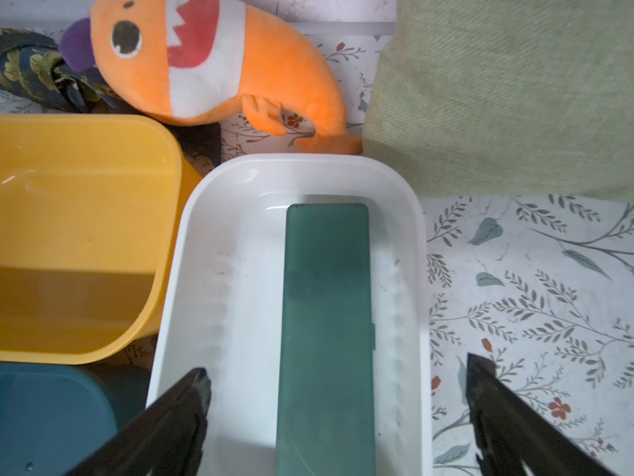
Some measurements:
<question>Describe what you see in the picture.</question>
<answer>A white tub with a long dark green object in it sits beside a yellow and a blue container on a floral-patterned surface, with an orange plush toy and a greenish-grey cloth item behind.</answer>
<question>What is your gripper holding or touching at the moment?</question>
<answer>Nothing, it looks empty.</answer>
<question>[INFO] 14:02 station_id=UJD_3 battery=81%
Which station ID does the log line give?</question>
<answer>UJD_3</answer>
<question>How far are the point at [533, 297] and the white tub at [191, 246] from each other?</question>
<answer>Approx. 271 mm.</answer>
<question>I'm trying to figure out if the point at [533, 297] or the point at [105, 231] is closer to the camera. Which?</question>
<answer>The point at [533, 297].</answer>
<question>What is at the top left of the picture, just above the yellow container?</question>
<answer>An orange and white plush toy.</answer>
<question>Report the depth value at the white tub at [191, 246].</question>
<answer>Approx. 197 mm.</answer>
